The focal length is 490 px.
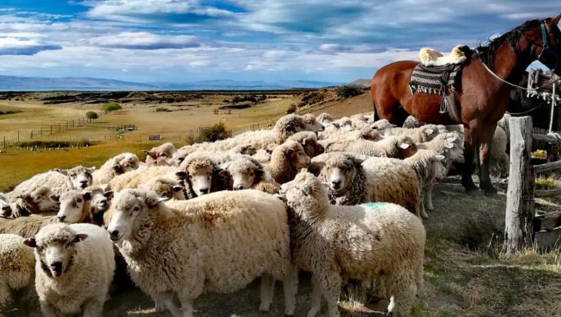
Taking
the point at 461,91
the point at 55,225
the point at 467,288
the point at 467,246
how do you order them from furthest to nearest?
the point at 461,91 → the point at 467,246 → the point at 467,288 → the point at 55,225

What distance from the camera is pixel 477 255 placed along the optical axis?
9182 mm

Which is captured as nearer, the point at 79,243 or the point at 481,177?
the point at 79,243

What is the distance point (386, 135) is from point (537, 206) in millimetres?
4209

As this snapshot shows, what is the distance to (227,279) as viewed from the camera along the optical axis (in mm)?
6564

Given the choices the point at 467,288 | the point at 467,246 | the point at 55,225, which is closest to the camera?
the point at 55,225

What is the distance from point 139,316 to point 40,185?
5691 mm

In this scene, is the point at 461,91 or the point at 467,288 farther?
the point at 461,91

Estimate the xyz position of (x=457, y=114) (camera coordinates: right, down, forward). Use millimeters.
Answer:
(4356, -1098, 11856)

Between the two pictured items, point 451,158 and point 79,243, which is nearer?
point 79,243

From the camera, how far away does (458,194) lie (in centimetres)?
1273

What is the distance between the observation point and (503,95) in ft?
36.8

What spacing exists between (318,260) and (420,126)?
10732mm

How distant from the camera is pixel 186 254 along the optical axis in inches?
252

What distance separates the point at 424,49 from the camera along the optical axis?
42.4 ft

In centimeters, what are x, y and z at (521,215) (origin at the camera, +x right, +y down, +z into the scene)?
(457, 107, 921)

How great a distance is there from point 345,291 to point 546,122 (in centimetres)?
885

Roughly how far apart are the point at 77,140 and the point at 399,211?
112 ft

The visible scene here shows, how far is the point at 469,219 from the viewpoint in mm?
10888

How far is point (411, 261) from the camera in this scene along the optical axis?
6.42 metres

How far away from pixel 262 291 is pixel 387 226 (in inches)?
83.5

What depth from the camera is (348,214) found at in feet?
21.8

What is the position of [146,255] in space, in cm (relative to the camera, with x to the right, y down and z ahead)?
(-175, 127, 651)
